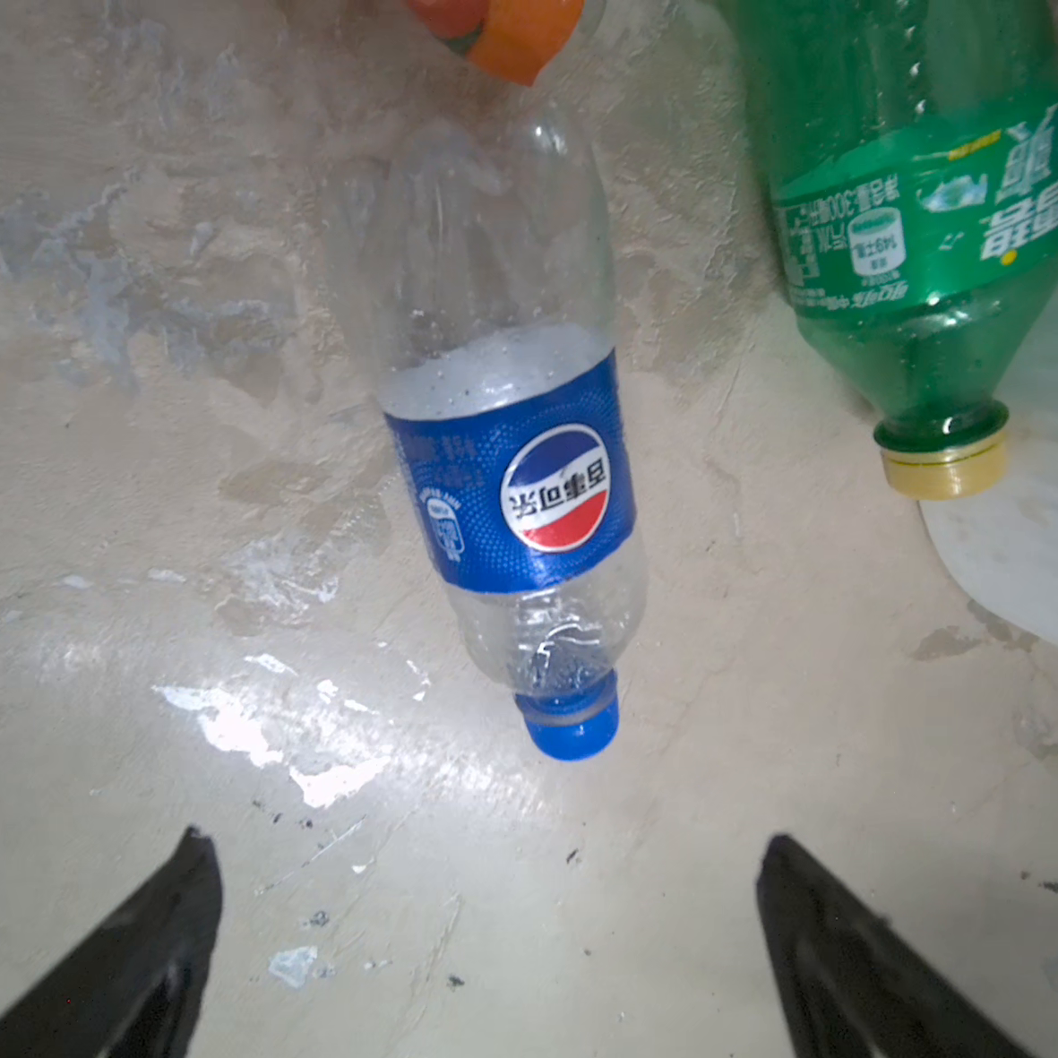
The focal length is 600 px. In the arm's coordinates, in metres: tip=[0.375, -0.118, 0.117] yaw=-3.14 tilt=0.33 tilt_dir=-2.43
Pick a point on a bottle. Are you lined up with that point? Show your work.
Bottle: pixel (907, 98)
Going straight down, the gripper lands at: (401, 609)
Error right in the image ~ 0.109 m
Error up in the image ~ 0.124 m
Image right, in the arm's axes = (cos(yaw), sin(yaw)) = (cos(-3.14), sin(-3.14)) = (-1.000, -0.002)
Image up, in the arm's axes = (-sin(yaw), cos(yaw)) = (0.002, -1.000)
Move = error right * image right + error up * image up = 0.109 * (-1.000, -0.002) + 0.124 * (0.002, -1.000) = (-0.109, -0.124) m
Target = tip + move = (0.375, -0.118) + (-0.109, -0.124) = (0.266, -0.242) m
Distance to move = sqrt((-0.109)**2 + (-0.124)**2) = 0.165 m
Lined up (within 0.02 m)? 0.165 >= 0.02, so no
